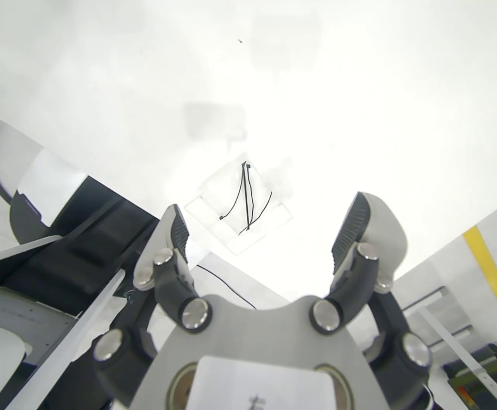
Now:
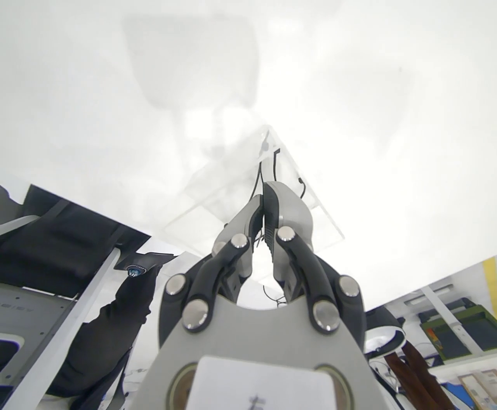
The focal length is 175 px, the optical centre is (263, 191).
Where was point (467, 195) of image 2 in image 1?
[387, 199]
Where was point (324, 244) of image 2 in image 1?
[293, 238]
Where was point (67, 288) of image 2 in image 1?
[73, 305]
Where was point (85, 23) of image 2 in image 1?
[157, 108]
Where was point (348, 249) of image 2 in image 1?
[313, 244]
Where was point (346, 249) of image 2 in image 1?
[312, 244]
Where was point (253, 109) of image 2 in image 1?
[237, 144]
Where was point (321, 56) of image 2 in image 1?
[270, 119]
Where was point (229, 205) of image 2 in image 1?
[223, 204]
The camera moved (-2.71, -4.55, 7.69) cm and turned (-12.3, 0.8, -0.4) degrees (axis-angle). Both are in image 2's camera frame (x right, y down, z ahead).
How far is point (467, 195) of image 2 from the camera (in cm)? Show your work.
Same point in image 1: (387, 199)
Lens distortion: small
With the camera's turn undone = (387, 199) rotated by (12.3, -0.8, 0.4) degrees = (385, 162)
Shift in x = 385 - 467 = -82 px
Pixels from centre = 385 - 263 = 122 px
Depth = (focal length · move right - pixels from centre · move ahead) / shift = (175 · (-2.71) - 122 · 7.69) / (-82) = (-474.25 - 938.18) / (-82) = -1412.43 / (-82) = 17.2 cm
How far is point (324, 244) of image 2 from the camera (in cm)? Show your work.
Same point in image 1: (293, 238)
Lens distortion: small
With the camera's turn undone = (293, 238) rotated by (12.3, -0.8, 0.4) degrees = (289, 199)
Shift in y = 199 - 244 = -45 px
Pixels from centre = 199 - 191 = 8 px
Depth = (focal length · move down - pixels from centre · move ahead) / shift = (175 · (-4.55) - 8 · 7.69) / (-45) = (-796.25 - 61.52) / (-45) = -857.77 / (-45) = 19.1 cm
